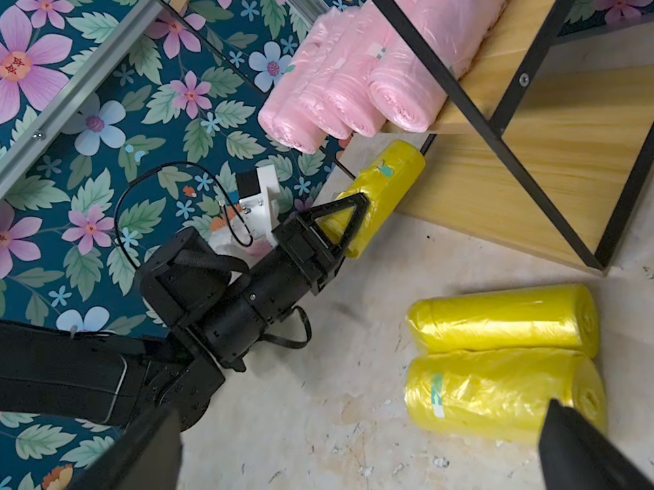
Q1. If a flash went off at the camera, which object would its light reach last, the shelved yellow roll at (386, 181) or the pink roll at (460, 6)?
A1. the shelved yellow roll

Q2. Reading the photo right to left like a line of Arabic text, do you come to the pink roll at (460, 6) before or after the photo's centre?
A2. before

Q3. Suppose the photo fades out column by column, beginning on the left. Is the pink roll at (460, 6) gone before the middle of the picture?
A3. no

